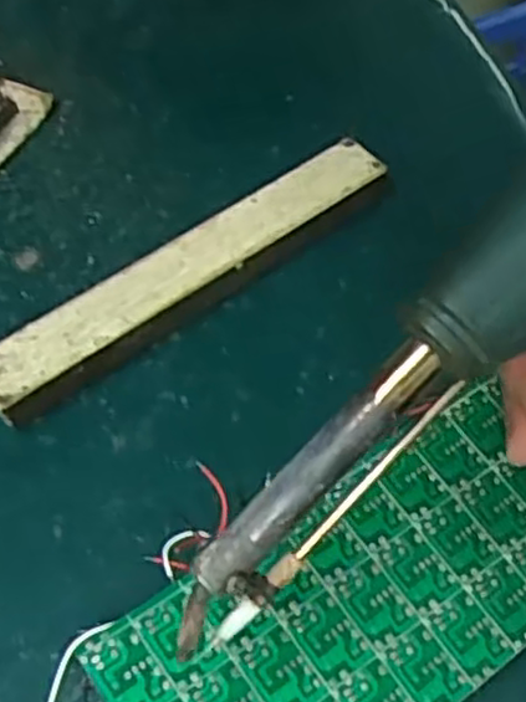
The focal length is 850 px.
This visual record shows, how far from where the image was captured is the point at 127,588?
29.1 centimetres

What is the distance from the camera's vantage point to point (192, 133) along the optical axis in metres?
0.43

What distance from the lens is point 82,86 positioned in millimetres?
447

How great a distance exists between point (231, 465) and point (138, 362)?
0.06 m

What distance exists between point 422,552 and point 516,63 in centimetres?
90.9

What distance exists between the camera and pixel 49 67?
0.45m

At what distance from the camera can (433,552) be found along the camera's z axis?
282 millimetres

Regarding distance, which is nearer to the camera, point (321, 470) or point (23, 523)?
point (321, 470)

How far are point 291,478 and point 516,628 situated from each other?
0.11m

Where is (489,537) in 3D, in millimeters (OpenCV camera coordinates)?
(79, 65, 285)

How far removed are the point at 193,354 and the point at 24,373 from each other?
0.07 m

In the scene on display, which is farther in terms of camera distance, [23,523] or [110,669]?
[23,523]

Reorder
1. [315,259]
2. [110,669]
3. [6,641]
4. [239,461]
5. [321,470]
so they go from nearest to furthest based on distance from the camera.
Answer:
[321,470]
[110,669]
[6,641]
[239,461]
[315,259]

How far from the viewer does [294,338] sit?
35.6 cm

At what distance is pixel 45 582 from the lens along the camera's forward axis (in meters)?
0.29

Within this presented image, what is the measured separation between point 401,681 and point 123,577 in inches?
3.99

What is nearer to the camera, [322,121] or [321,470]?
[321,470]

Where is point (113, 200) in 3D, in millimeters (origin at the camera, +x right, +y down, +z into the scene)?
(-67, -68, 399)

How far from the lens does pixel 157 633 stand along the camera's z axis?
0.866ft

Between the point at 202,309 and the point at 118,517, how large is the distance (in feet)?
0.33

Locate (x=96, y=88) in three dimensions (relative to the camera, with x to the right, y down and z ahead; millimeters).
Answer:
(-83, -131, 446)

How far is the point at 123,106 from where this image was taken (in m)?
0.44

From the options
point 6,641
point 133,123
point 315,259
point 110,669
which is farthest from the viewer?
point 133,123
